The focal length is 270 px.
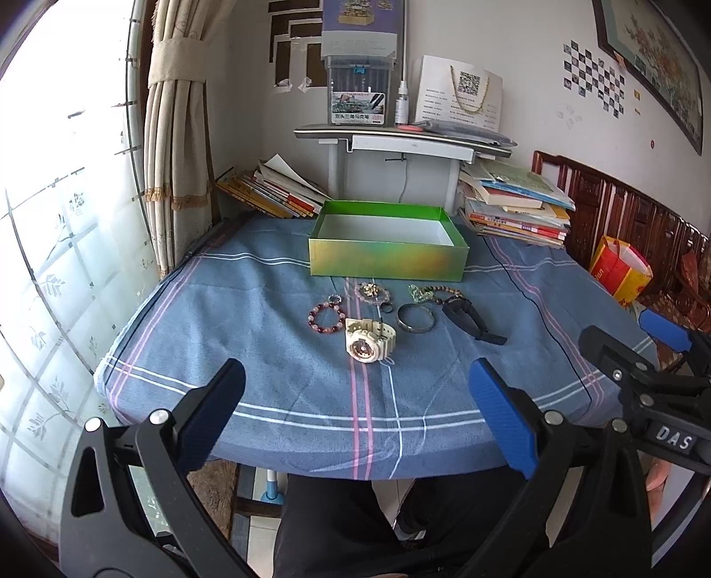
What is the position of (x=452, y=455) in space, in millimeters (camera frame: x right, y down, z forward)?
(109, 193, 247)

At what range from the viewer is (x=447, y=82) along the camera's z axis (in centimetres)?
51.4

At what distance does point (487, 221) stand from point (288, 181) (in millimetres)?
518

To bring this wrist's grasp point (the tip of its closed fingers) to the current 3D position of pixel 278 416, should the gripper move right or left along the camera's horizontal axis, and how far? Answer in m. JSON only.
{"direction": "left", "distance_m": 0.083}

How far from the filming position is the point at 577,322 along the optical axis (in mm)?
383

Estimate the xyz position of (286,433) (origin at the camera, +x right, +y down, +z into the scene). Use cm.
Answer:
(-7.1, 15.7, 24.7)

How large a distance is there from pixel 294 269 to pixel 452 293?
286 millimetres

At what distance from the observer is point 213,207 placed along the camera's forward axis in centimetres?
59.5

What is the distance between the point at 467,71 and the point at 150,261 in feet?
2.907

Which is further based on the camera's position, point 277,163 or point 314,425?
point 277,163

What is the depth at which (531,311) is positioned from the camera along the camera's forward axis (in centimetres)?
40.9

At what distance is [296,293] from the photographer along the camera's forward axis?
17.33 inches

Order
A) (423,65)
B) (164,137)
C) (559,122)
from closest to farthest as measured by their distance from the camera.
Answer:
(164,137)
(423,65)
(559,122)

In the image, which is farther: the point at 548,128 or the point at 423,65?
the point at 548,128

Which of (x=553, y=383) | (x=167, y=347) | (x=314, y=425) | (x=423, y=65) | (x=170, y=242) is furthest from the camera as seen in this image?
(x=423, y=65)

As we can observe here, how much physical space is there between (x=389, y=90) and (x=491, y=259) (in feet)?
1.501

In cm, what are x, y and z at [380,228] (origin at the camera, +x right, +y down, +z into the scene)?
(5.7, -12.0, 60.5)

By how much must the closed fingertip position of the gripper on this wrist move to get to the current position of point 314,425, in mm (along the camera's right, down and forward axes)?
(-43, 115, 127)

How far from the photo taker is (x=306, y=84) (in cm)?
61.2

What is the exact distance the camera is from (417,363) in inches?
12.98

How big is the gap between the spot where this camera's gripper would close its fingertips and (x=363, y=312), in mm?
278

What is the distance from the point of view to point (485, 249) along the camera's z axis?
0.592 m

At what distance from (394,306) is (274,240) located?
0.321 metres

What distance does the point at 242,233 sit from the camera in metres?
0.615

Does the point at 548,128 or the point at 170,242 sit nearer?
the point at 170,242

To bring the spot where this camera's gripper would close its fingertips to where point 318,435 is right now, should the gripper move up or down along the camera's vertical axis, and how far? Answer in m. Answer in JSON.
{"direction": "down", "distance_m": 0.122}

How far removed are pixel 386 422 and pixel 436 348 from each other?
0.132m
